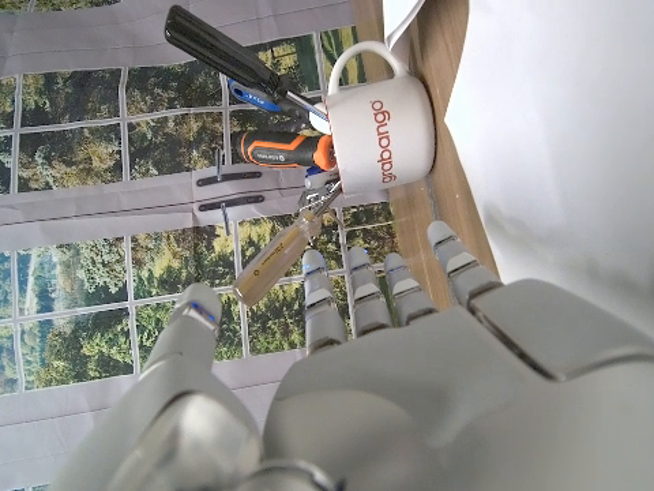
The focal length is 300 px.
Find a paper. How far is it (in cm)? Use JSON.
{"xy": [626, 150], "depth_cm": 9.5}
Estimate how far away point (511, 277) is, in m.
0.184
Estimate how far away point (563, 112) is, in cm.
11.8
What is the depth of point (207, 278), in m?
0.559
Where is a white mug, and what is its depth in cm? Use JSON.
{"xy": [380, 130], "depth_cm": 25.8}
